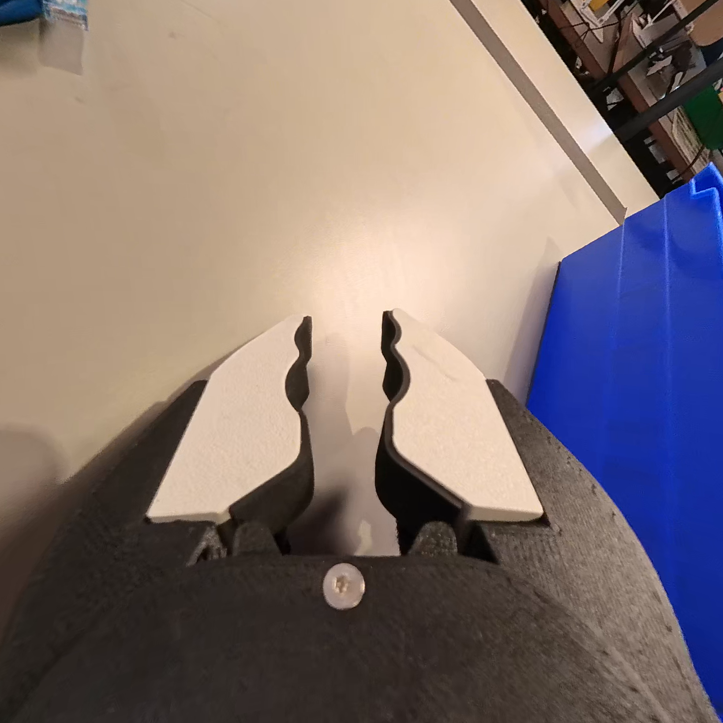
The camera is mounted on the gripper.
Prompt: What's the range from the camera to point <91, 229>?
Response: 12.1 cm

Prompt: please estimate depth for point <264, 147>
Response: 16.9 cm

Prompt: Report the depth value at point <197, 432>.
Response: 7.9 cm

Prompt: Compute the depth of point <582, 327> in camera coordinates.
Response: 23.1 cm

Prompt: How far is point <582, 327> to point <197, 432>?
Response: 23.7 cm

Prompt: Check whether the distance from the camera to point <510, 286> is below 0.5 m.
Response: yep

